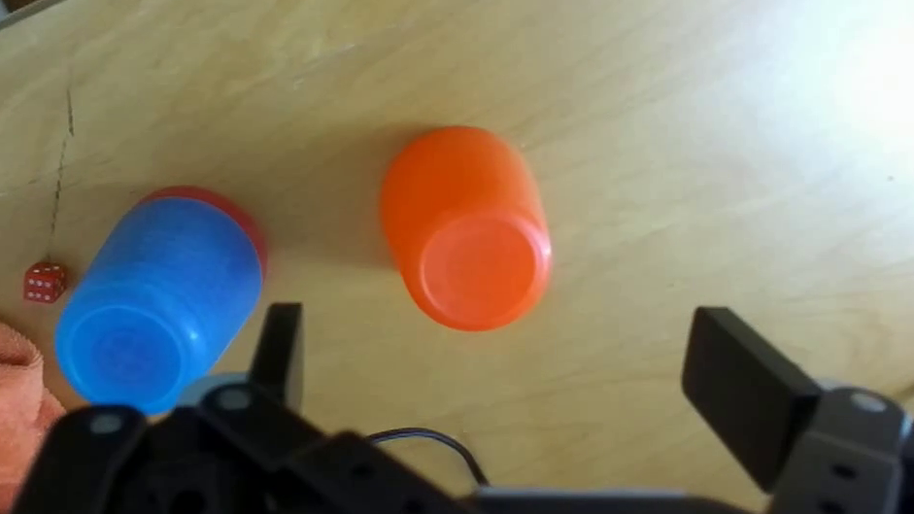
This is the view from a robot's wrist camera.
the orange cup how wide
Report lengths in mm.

60 millimetres

